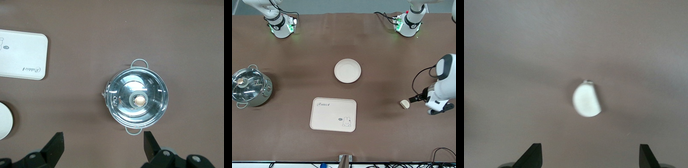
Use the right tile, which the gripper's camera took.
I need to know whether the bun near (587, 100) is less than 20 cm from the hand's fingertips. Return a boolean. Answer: true
